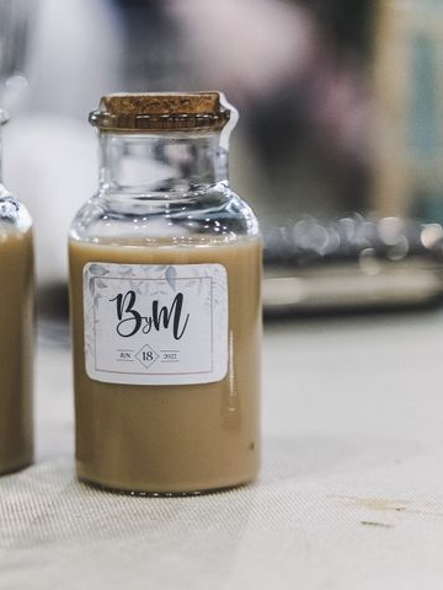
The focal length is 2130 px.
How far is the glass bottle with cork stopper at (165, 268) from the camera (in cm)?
54.9
